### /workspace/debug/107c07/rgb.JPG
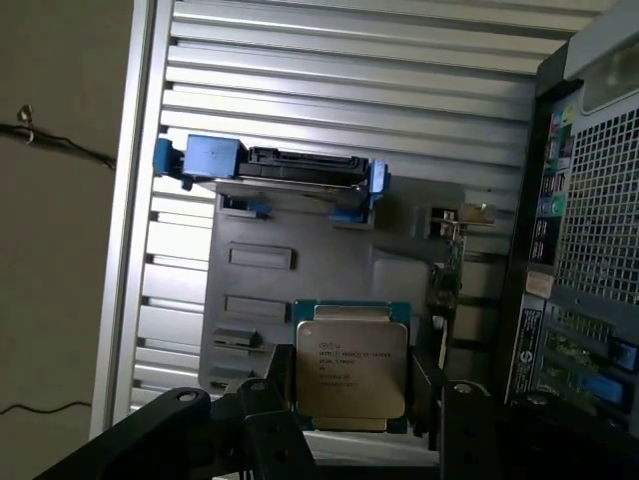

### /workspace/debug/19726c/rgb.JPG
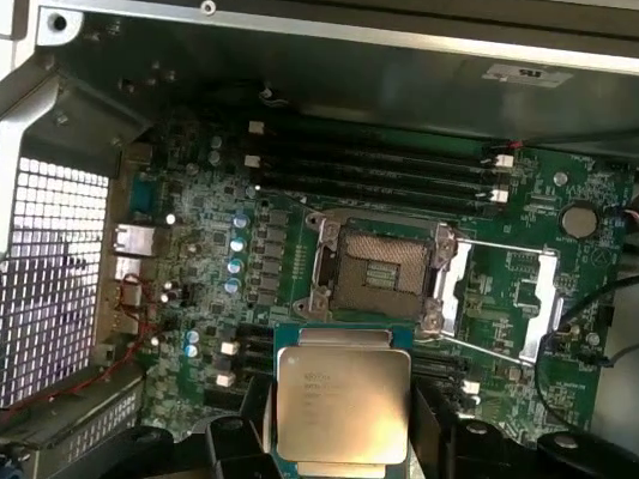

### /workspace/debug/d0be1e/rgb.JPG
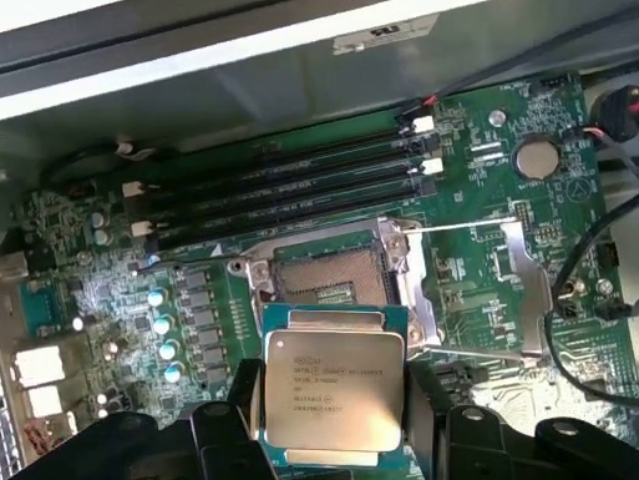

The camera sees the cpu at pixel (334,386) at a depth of 5 inches.
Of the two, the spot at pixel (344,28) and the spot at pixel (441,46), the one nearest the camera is the spot at pixel (344,28).
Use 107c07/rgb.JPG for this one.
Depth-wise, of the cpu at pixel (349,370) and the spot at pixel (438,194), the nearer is the cpu at pixel (349,370).
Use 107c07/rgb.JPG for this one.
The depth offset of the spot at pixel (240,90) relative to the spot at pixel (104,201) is -33 inches.
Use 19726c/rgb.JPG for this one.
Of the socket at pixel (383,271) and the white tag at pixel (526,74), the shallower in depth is the white tag.
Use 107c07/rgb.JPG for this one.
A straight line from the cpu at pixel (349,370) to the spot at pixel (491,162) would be 11 inches long.
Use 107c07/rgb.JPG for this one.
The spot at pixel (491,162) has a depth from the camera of 13 inches.
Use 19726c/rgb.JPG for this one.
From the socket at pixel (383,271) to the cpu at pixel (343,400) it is 6 inches.
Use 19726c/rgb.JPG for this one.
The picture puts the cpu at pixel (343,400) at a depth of 5 inches.
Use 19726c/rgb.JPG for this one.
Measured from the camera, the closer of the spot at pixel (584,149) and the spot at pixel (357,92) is the spot at pixel (357,92).
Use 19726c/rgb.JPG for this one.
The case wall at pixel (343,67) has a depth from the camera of 9 inches.
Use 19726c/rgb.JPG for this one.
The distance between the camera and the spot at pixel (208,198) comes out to 12 inches.
